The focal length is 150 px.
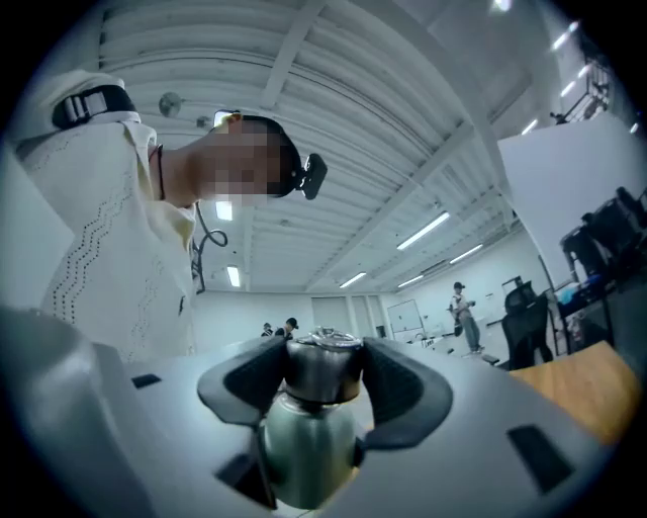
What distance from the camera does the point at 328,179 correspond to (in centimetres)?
178.0

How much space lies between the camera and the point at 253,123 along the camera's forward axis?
0.788ft

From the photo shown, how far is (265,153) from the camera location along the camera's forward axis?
0.261 meters

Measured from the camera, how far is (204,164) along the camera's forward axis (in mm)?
236
